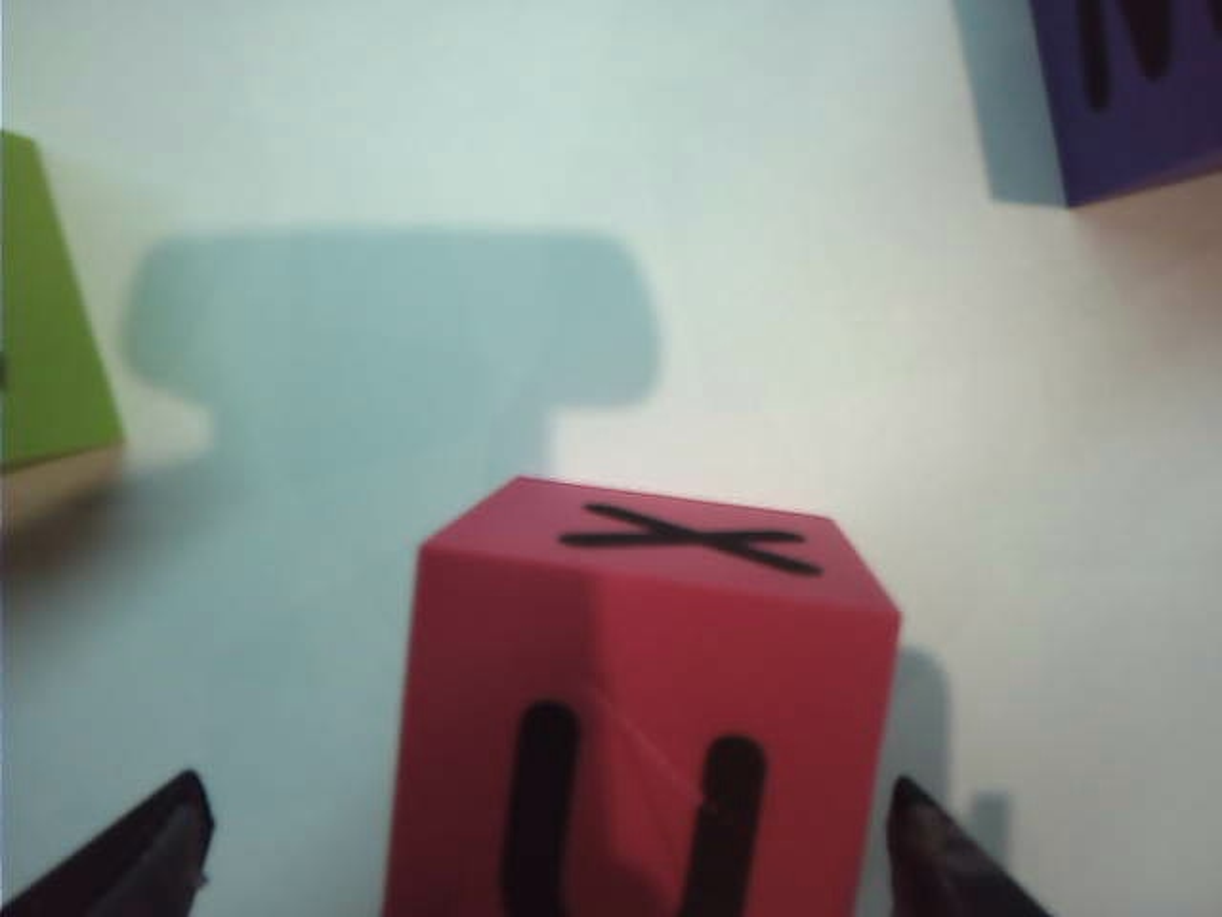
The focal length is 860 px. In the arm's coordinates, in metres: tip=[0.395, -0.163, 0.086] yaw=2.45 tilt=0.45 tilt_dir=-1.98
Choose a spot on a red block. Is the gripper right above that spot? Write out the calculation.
Red block: pixel (638, 705)
Where the gripper would land: (542, 808)
Gap right in the image ≈ 0.010 m
Gap up in the image ≈ 0.013 m
Image right, in the arm's axes = (cos(yaw), sin(yaw)) = (cos(2.45), sin(2.45)) = (-0.770, 0.638)
Image up, in the arm's axes = (-sin(yaw), cos(yaw)) = (-0.638, -0.770)
Move = gap right · image right + gap up · image up = 0.010 · (-0.770, 0.638) + 0.013 · (-0.638, -0.770) = (-0.016, -0.004) m
New position = tip + move = (0.395, -0.163) + (-0.016, -0.004) = (0.379, -0.167) m
Length of the move = √((-0.016)² + (-0.004)²) = 0.016 m
Lined up (within 0.02 m)? 0.016 < 0.02, so yes
